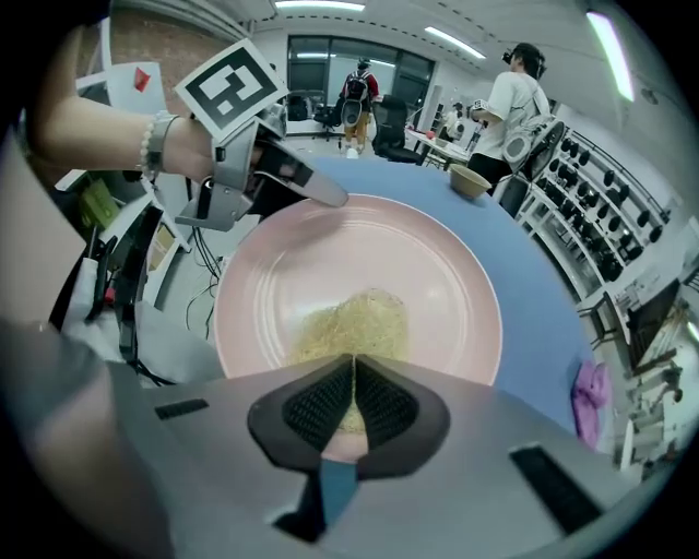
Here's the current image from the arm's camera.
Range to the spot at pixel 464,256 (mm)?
About 167 mm.
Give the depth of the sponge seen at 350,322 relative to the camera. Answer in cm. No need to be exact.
The sponge seen at 350,322 sits about 12 cm away.
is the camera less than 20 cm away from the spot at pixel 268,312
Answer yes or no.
Yes
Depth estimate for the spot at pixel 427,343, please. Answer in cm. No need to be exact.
Somewhere near 13 cm.
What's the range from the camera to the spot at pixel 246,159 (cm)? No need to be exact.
The spot at pixel 246,159 sits about 9 cm away.
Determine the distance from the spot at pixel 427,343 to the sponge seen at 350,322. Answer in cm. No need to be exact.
Around 7 cm, point to point.
